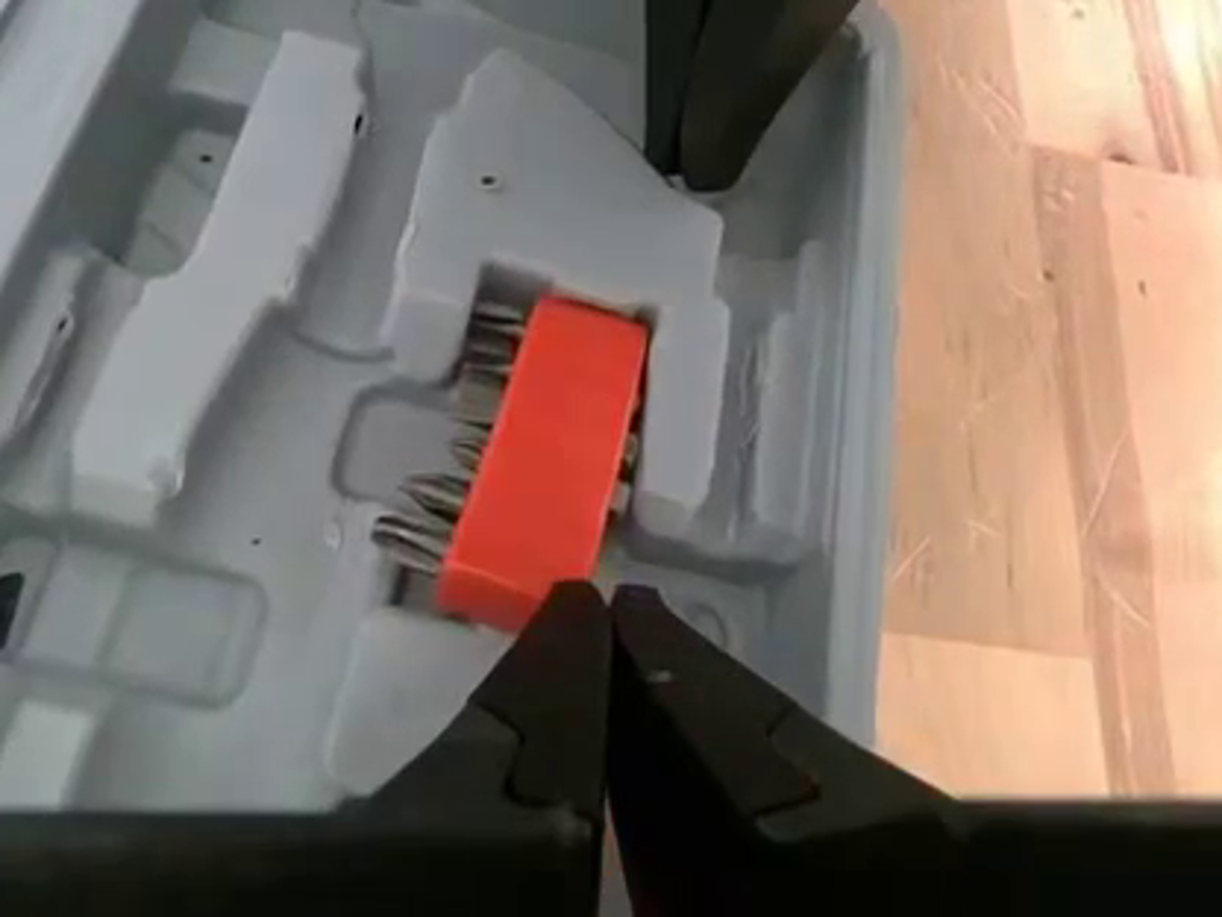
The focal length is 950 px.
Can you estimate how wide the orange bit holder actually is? Somewhere near 1.6 centimeters.
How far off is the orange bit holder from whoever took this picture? It's about 11.1 centimeters away.
